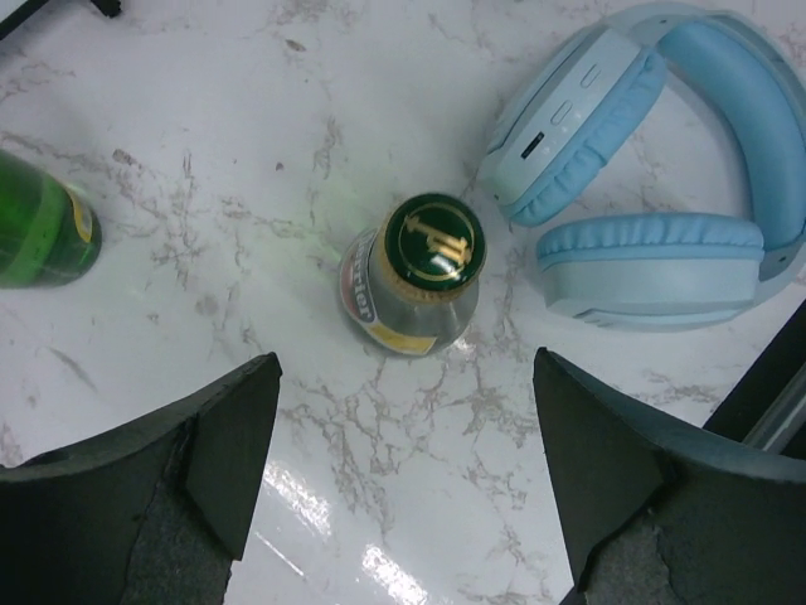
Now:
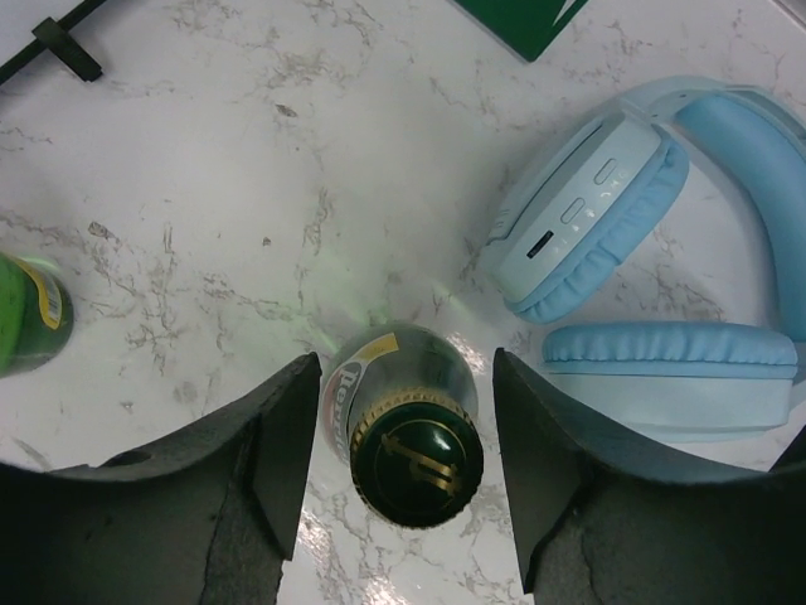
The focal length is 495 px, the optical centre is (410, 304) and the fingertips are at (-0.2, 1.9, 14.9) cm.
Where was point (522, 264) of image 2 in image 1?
[516, 164]
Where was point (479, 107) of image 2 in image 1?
[475, 42]
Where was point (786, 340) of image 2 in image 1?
[754, 227]
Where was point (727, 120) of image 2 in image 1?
[705, 45]
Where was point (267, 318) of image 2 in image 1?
[281, 236]
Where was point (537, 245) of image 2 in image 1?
[529, 146]
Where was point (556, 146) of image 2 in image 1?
[546, 62]
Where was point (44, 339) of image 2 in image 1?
[76, 254]
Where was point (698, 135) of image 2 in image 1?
[679, 64]
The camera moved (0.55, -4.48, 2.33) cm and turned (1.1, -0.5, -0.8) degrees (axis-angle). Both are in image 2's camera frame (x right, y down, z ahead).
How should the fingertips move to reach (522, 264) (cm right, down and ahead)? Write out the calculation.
In image 1: (516, 164)
Lens distortion: small
With the camera's turn undone = (516, 164) rotated by (-1.1, 0.5, 0.8) degrees = (522, 175)
Disparity in y = 175 − 264 = -89 px
Pixels from centre = 175 − 304 = -129 px
Depth = (focal length × move down − pixels from centre × move ahead) ÷ disparity = (495 × (-4.48) − (-129) × 2.33) ÷ (-89) = (-2217.6 − (-300.57)) ÷ (-89) = -1917.03 ÷ (-89) = 21.5 cm
Right of the camera = (x − centre x) × depth ÷ focal length = (522 − 410) × 21.5 ÷ 495 = 4.9 cm
Down from the camera = (y − centre y) × depth ÷ focal length = (264 − 304) × 21.5 ÷ 495 = -1.7 cm
Offset = (right, down, depth) − fingertips = (4.9, -1.7, 21.5) − (-0.2, 1.9, 14.9) = (5.1, -3.6, 6.6) cm
Between the fingers? no
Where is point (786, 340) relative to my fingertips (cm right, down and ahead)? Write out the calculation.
In image 1: (754, 227)
Lens distortion: small
With the camera's turn undone = (754, 227) rotated by (-1.1, 0.5, 0.8) degrees = (760, 241)
Disparity in y = 241 − 340 = -99 px
Pixels from centre = 241 − 304 = -63 px
Depth = (focal length × move down − pixels from centre × move ahead) ÷ disparity = (495 × (-4.48) − (-63) × 2.33) ÷ (-99) = (-2217.6 − (-146.79)) ÷ (-99) = -2070.81 ÷ (-99) = 20.9 cm
Right of the camera ≈ 16.1 cm
Down from the camera ≈ 1.6 cm
Offset = (right, down, depth) − fingertips = (16.1, 1.6, 20.9) − (-0.2, 1.9, 14.9) = (16.3, -0.3, 6.0) cm
Between the fingers? no
